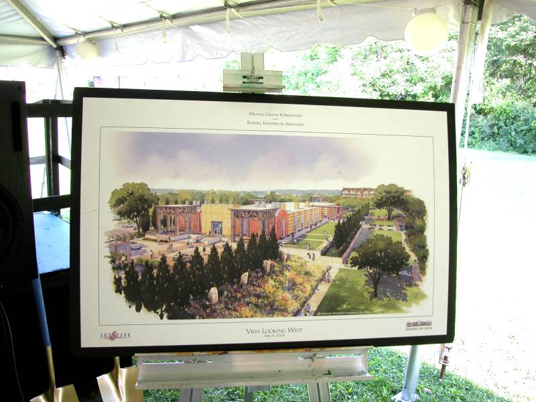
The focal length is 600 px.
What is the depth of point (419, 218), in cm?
152.9
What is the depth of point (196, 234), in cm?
145.8
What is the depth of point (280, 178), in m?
1.480
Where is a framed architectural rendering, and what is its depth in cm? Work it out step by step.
Location: (258, 222)
Edges: (71, 222), (454, 222)
Size in the image = 454 − 71 = 383 px
True size ≈ 93.6 cm
Distance = focal length × true size / size in the image = 600 × 93.6 / 383 = 146.6 cm
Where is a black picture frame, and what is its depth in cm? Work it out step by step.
Location: (252, 98)
Edges: (73, 211), (456, 222)
Size in the image = √((456 − 73)² + (222 − 211)²) = 383 px
True size ≈ 92.4 cm
Distance = focal length × true size / size in the image = 600 × 92.4 / 383 = 144.8 cm
